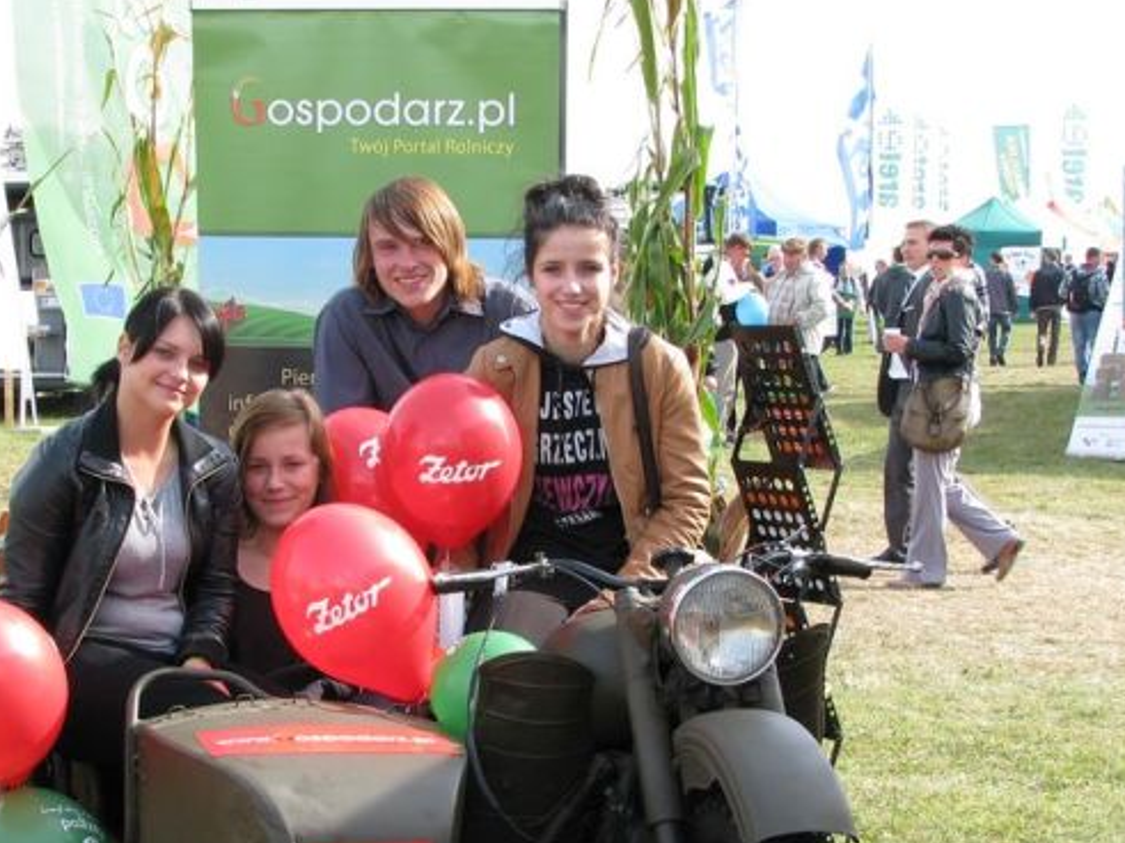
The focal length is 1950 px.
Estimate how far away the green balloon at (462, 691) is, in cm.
405.1
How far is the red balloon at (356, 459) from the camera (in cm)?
476.2
